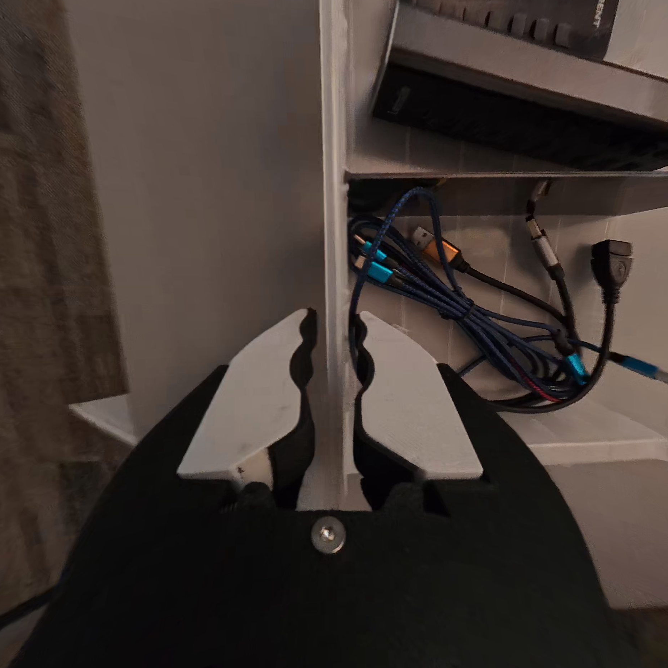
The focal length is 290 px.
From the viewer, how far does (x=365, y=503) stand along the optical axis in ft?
0.749

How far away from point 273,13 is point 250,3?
0.013 meters

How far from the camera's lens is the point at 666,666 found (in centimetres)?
29.5

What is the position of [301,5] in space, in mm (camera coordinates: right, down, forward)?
(-18, -183, 162)

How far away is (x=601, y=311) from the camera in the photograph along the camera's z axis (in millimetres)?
203

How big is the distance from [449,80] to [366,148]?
0.057 metres

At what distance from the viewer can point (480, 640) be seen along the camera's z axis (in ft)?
0.128

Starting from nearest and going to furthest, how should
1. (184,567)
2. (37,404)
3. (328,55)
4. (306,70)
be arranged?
(184,567) < (328,55) < (306,70) < (37,404)

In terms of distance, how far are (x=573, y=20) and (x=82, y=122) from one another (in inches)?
44.81

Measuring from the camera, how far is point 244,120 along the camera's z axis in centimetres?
17.3

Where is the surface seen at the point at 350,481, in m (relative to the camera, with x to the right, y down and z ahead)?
(0.014, 0.115, 0.224)

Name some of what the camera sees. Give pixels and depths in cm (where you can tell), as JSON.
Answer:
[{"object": "black hub", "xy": [514, 127], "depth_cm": 15.4}, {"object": "brown curtain", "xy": [37, 213], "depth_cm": 83.1}, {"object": "orange plug", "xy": [450, 252]}]

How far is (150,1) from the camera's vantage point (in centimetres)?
16.0

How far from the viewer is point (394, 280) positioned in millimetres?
176

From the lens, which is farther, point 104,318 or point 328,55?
point 104,318

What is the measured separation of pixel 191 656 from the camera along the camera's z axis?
0.038m

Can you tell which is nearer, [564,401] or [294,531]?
[294,531]

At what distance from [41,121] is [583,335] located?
129.1cm
